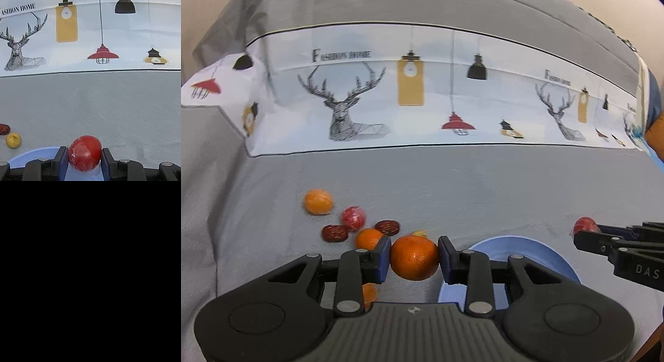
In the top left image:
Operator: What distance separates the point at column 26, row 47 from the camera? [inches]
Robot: Approximately 21.3 inches.
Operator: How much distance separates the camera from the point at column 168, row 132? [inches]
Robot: I'd say 11.7 inches.
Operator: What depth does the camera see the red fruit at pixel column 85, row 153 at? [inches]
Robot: 5.3 inches from the camera.
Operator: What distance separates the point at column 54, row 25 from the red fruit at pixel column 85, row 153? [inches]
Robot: 18.6 inches or so.
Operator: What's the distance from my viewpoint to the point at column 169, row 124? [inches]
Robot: It's about 12.2 inches away.
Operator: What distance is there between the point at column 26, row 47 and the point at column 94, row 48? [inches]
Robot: About 8.1 inches, straight-line.
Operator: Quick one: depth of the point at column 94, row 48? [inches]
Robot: 20.3 inches.
